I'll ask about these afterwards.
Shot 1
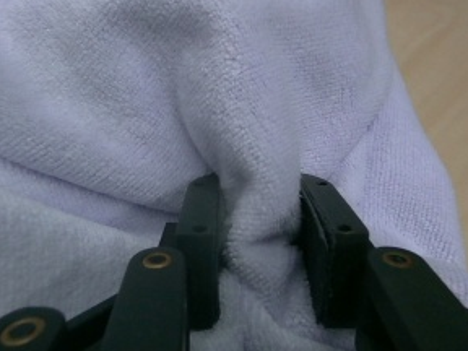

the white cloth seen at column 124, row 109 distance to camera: 3.9 in
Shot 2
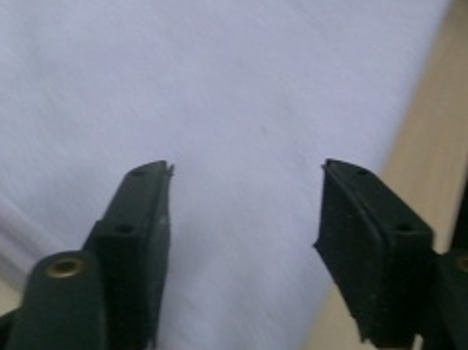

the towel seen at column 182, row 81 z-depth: 8.6 in
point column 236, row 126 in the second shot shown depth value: 8.5 in
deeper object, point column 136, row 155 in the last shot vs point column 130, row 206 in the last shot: Point column 136, row 155 in the last shot
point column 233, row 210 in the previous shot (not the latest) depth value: 3.6 in
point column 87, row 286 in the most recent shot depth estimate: 2.4 in
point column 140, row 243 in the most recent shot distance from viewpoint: 2.8 in
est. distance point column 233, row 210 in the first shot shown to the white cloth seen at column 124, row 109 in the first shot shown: 1.6 in
